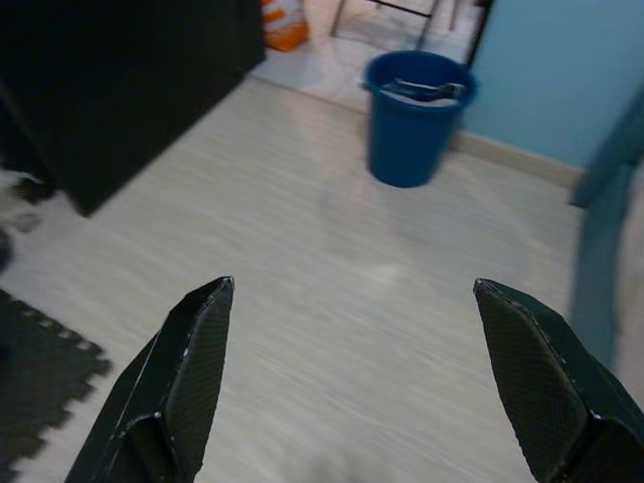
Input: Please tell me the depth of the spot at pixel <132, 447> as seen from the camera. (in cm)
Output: 6 cm
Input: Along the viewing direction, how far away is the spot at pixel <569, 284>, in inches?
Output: 36 in
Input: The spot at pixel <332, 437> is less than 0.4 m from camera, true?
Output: No
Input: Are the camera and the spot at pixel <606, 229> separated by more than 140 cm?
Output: No
